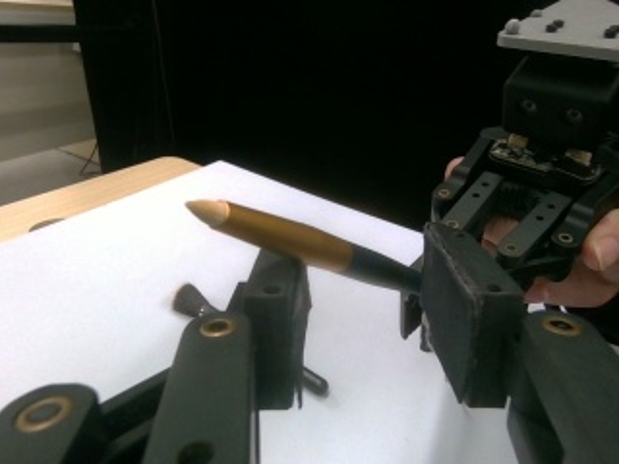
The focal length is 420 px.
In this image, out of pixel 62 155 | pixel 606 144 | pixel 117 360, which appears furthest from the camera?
pixel 62 155

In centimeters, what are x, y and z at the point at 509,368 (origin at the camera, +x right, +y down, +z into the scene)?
(3.6, 2.4, 7.4)

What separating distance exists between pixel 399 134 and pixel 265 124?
0.432 meters

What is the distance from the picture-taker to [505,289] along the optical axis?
7.3 centimetres

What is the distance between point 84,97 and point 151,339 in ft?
5.529

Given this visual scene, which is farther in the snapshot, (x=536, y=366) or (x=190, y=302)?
(x=190, y=302)

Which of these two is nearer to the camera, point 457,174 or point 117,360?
point 457,174

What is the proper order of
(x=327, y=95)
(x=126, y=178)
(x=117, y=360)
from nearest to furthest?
1. (x=117, y=360)
2. (x=126, y=178)
3. (x=327, y=95)

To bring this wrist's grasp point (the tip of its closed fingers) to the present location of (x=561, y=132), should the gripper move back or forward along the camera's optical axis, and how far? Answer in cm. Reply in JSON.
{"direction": "forward", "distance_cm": 6.7}

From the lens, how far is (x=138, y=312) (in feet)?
1.119

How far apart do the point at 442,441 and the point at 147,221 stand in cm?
35.7

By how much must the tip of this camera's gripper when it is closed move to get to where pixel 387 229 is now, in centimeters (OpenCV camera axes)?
(8.4, -1.0, 41.3)

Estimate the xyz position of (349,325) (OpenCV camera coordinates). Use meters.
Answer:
(0.034, 0.081, 0.362)

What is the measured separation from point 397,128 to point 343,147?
0.172 meters

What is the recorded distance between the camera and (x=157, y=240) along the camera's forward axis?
43.2 cm

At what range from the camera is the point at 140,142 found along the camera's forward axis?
1.456m

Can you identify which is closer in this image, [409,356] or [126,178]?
[409,356]

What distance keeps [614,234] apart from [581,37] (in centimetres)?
7.9

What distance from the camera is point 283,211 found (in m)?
0.528

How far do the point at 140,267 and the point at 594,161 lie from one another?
1.175ft

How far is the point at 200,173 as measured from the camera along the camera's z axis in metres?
0.593

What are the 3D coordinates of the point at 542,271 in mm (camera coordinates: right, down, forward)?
(90, 15, 158)

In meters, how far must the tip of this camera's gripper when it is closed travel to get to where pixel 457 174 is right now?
0.107

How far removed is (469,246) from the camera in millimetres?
93

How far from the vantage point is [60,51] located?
1.535m

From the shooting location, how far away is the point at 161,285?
0.374 meters

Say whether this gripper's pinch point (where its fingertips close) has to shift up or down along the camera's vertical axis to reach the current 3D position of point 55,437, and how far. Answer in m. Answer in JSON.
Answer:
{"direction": "down", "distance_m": 0.017}
